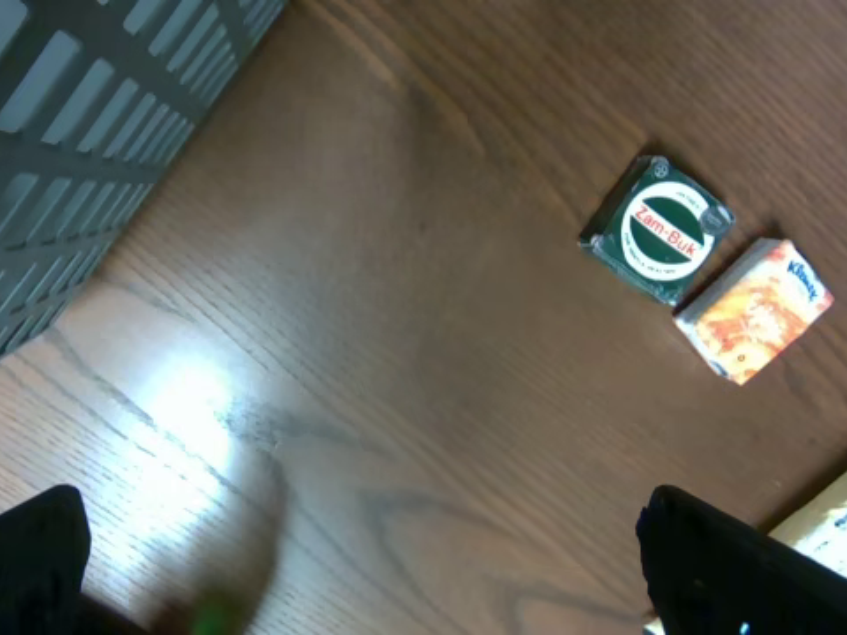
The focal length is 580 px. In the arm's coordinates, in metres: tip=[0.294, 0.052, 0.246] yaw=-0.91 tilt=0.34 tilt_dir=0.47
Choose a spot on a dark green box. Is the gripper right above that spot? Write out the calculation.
Dark green box: pixel (659, 226)
Spot straight below the gripper: (329, 322)
Offset right in the picture ~ 0.188 m
Offset up in the picture ~ 0.060 m
Picture right, in the arm's axes = (cos(yaw), sin(yaw)) = (cos(-0.91), sin(-0.91)) = (0.614, -0.790)
Picture up, in the arm's axes = (-sin(yaw), cos(yaw)) = (0.790, 0.614)
Move = offset right * picture right + offset up * picture up = 0.188 * (0.614, -0.790) + 0.060 * (0.790, 0.614) = (0.163, -0.112) m
New position = tip + move = (0.294, 0.052) + (0.163, -0.112) = (0.457, -0.060) m
Distance to move = sqrt(0.163**2 + (-0.112)**2) = 0.198 m
Lined up (within 0.02 m)? 0.198 >= 0.02, so no
